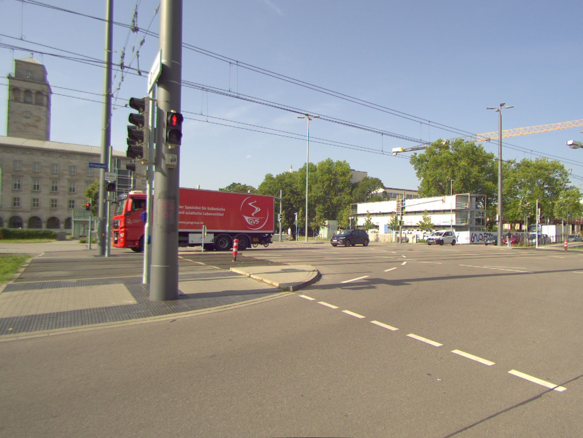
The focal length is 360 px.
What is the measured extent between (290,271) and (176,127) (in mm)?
4433

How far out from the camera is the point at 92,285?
759 cm

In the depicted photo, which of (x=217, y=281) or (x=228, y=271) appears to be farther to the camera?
(x=228, y=271)

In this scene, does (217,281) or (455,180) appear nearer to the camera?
(217,281)

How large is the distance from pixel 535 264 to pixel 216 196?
690 inches

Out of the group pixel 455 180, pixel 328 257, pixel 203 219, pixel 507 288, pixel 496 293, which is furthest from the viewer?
pixel 455 180

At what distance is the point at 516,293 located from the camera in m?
7.43

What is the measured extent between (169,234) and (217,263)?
215 inches

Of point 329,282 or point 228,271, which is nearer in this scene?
point 329,282

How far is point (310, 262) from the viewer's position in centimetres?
1195

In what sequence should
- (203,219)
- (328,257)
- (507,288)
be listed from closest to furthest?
(507,288)
(328,257)
(203,219)

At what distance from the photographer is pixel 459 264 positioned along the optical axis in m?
13.2

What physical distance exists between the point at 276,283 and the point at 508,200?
83753mm

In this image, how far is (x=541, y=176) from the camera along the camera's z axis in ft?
243

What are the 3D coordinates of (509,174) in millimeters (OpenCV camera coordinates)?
(47728, -9361, 76028)

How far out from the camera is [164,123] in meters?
6.47

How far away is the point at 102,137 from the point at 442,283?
1646cm

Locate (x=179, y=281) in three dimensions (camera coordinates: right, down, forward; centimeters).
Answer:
(-250, 135, 822)

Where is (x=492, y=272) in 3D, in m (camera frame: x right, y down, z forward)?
(6.12, 1.58, 10.60)

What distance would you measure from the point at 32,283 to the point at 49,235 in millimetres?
39142

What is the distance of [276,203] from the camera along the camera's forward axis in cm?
2589

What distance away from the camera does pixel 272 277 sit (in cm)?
841

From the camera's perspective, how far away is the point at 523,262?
13947 millimetres
